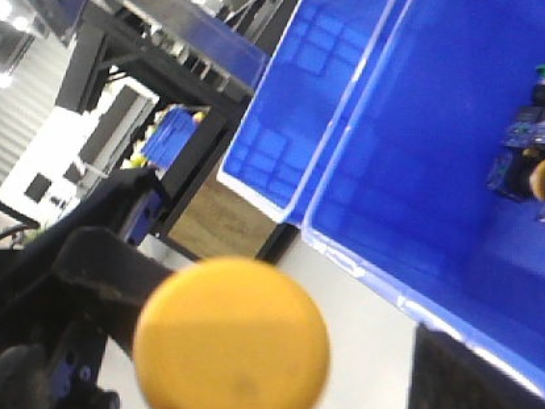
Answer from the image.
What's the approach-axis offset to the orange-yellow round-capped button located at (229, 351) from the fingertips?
0.6 cm.
